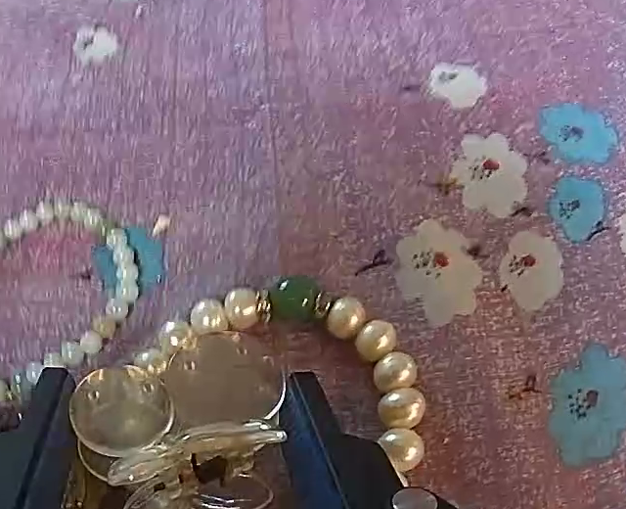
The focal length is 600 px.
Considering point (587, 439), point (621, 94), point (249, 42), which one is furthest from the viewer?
point (249, 42)

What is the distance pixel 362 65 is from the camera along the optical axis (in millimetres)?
188

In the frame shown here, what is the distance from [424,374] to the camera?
0.440 ft

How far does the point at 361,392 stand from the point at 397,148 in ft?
0.232

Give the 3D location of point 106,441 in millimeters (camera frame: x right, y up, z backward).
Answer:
(-42, -40, -116)

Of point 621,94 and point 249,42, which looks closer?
point 621,94

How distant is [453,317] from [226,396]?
0.057 metres

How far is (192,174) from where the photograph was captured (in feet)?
0.560

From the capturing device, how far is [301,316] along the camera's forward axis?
141 millimetres

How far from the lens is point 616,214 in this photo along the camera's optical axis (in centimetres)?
15.0

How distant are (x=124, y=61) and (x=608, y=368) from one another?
0.601ft

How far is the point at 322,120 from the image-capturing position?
0.175m

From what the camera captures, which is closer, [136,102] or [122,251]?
[122,251]

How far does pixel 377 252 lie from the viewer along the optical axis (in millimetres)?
151

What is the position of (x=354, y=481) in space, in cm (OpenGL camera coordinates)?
(0.8, -3.5, -8.9)

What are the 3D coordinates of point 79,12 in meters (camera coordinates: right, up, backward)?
(-0.094, 0.102, -0.222)

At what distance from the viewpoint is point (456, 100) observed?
17.6 centimetres

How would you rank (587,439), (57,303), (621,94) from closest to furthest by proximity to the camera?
(587,439) → (57,303) → (621,94)

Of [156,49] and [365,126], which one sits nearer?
[365,126]

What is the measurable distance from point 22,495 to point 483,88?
16.4cm

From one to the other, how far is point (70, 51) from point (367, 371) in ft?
0.542

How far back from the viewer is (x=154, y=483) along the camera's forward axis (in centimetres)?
11.5

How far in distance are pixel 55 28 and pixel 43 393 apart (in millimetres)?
177
